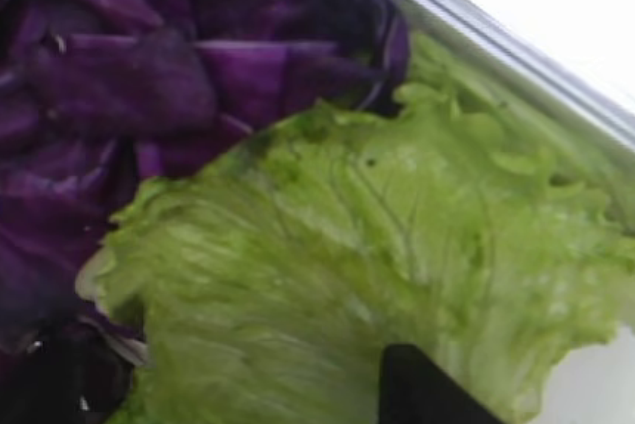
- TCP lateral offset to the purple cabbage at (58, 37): Left by 1.3 inches.
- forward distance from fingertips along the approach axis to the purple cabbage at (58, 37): 1.4 inches.
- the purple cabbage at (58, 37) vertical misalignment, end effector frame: Up by 1.8 inches.
